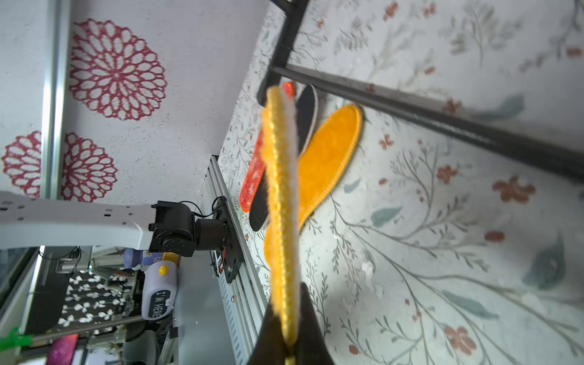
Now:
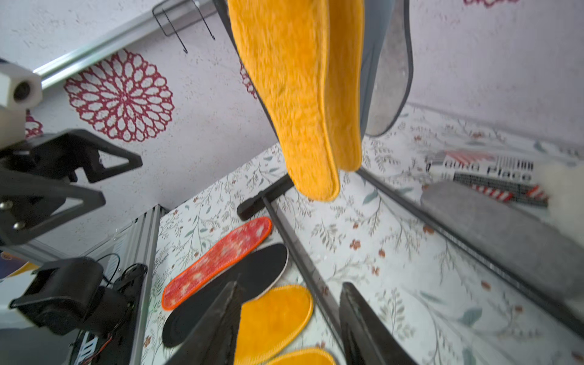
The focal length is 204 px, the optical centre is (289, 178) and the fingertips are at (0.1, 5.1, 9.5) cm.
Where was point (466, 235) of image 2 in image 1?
out of view
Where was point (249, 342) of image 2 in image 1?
[312, 185]
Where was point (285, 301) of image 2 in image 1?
[330, 131]
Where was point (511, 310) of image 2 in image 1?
out of view
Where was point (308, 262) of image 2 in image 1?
[342, 81]
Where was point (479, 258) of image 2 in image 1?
out of view
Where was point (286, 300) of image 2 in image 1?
[331, 130]
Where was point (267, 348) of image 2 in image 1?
[330, 177]
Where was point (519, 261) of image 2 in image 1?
out of view
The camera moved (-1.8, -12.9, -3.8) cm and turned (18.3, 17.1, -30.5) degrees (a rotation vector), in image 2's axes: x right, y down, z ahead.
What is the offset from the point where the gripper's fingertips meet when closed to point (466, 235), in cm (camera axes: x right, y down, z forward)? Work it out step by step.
In image 1: out of view, so can't triangulate
Depth by eye ≈ 24.9 cm
Right of the camera ≈ 21.6 cm
Down from the camera ≈ 6.5 cm
Offset = (right, down, depth) − fingertips = (21.6, 6.5, 24.9) − (0.1, 5.1, 9.5) = (21.5, 1.4, 15.4) cm
Is that point where the fingertips would close? no
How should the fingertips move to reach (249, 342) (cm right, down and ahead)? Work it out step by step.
In image 1: (312, 185)
Lens distortion: small, but non-square pixels can throw off triangulation
Depth by eye ≈ 27.7 cm
Right of the camera ≈ -5.4 cm
Down from the camera ≈ 20.8 cm
Offset = (right, down, depth) − fingertips = (-5.4, 20.8, 27.7) − (0.1, 5.1, 9.5) = (-5.5, 15.7, 18.2) cm
Is that point where the fingertips would close? no
